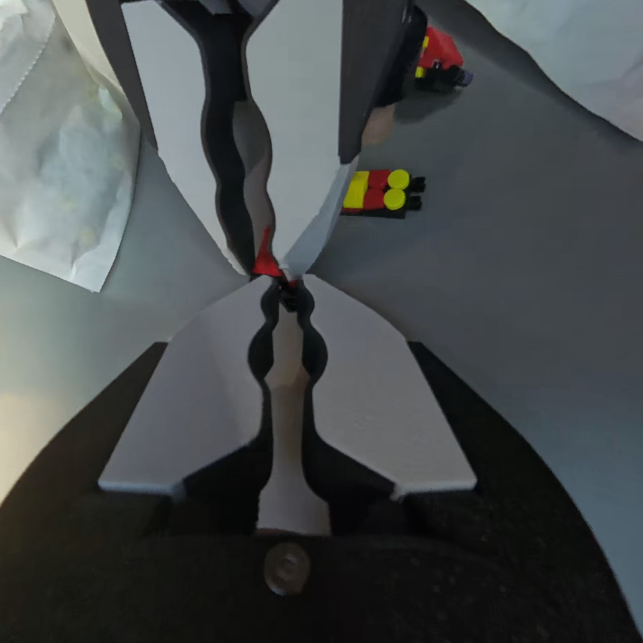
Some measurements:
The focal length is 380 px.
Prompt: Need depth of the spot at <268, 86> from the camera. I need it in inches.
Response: Maybe 3.9 in.

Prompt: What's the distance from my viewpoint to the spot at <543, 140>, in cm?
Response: 14.5 cm or so.

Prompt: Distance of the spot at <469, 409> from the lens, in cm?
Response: Approximately 8.1 cm.

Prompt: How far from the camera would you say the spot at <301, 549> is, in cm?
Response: It's roughly 5.3 cm from the lens.

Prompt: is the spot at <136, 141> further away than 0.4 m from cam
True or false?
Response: false

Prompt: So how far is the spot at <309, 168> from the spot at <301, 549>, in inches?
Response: Around 3.8 in.

